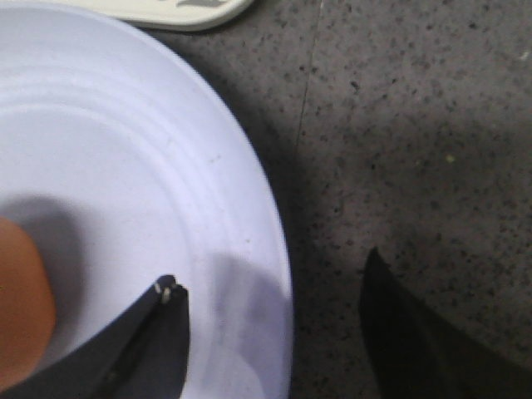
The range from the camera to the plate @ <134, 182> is 16 centimeters.
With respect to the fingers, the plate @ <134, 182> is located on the left.
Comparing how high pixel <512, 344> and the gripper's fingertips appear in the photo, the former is lower.
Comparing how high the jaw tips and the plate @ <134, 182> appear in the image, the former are lower.
